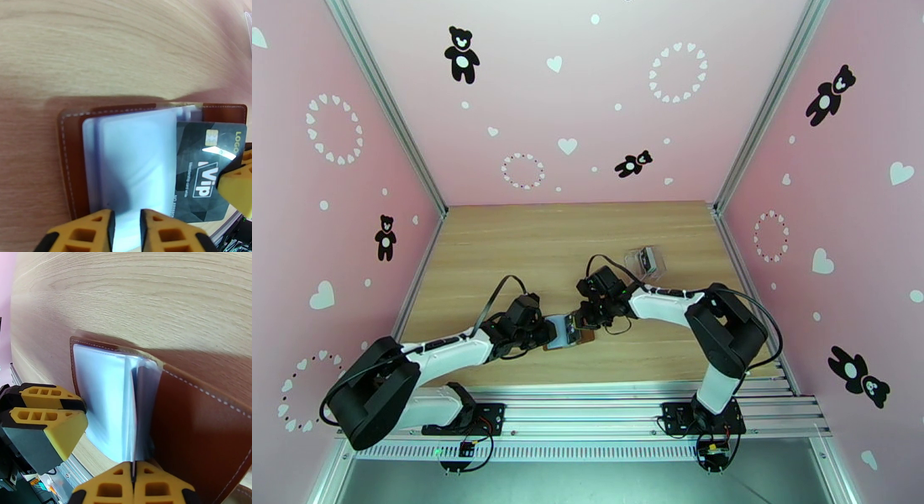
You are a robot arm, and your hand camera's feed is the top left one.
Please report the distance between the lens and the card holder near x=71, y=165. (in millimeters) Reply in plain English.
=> Roughly 78 mm from the viewpoint.
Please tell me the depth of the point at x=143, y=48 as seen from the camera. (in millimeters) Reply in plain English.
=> 96 mm.
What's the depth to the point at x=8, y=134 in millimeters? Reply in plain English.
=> About 63 mm.
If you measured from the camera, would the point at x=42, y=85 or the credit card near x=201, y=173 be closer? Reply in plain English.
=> The point at x=42, y=85 is the nearer one.
